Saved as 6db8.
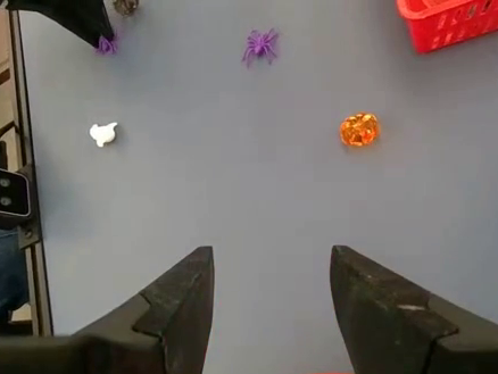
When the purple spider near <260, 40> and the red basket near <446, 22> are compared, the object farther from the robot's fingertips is the purple spider.
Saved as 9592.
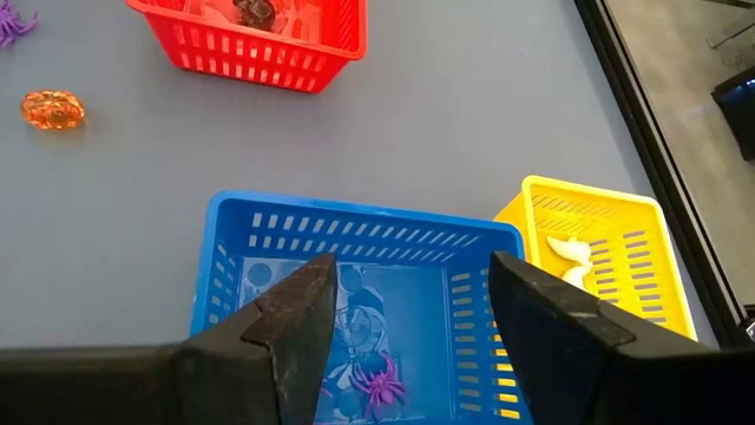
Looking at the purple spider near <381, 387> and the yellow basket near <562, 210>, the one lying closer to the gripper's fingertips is the purple spider.
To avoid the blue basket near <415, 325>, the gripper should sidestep left.
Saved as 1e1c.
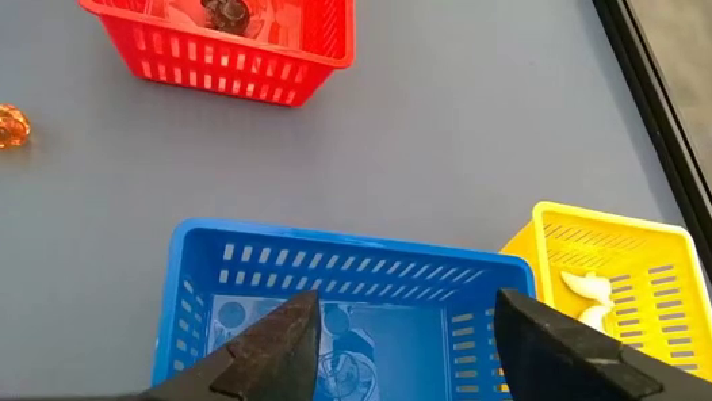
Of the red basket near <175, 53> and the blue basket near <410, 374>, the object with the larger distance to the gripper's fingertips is the red basket.
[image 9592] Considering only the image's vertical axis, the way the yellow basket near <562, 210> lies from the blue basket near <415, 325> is up.
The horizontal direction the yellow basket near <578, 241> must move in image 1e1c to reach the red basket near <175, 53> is left.
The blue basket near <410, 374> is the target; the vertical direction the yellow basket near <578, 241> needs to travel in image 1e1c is down.
